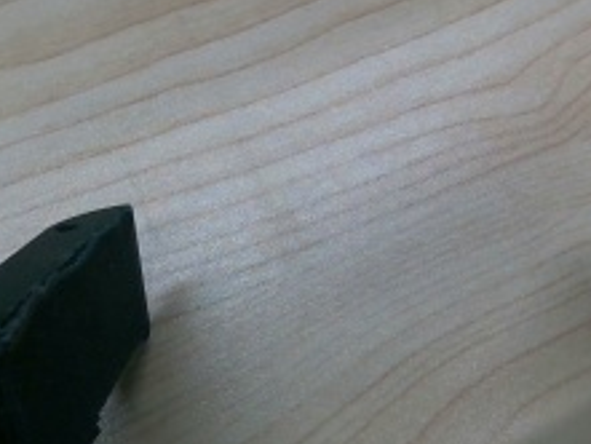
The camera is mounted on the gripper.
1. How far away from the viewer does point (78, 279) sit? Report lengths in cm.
About 7.6 cm.
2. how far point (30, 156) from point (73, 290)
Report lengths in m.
~0.055 m
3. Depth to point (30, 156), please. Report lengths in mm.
Point (30, 156) sits about 120 mm away.
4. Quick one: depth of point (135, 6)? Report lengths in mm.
It's 135 mm away.
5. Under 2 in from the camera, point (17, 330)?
No.
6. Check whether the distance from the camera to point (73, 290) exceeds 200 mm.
No.
